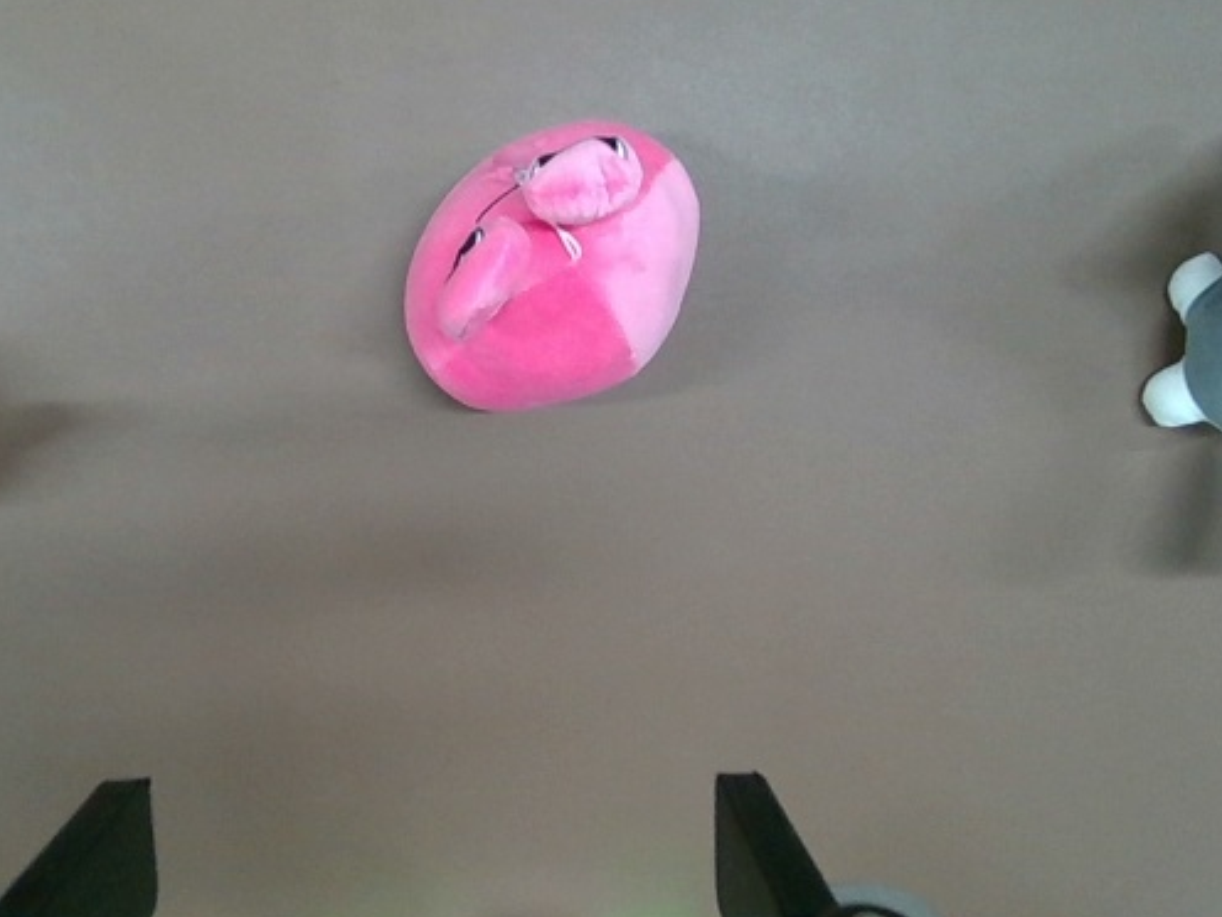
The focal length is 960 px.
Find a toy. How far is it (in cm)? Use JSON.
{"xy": [550, 267], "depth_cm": 48.1}
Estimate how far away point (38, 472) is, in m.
0.68
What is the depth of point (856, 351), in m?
0.63
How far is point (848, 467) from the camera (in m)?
0.65
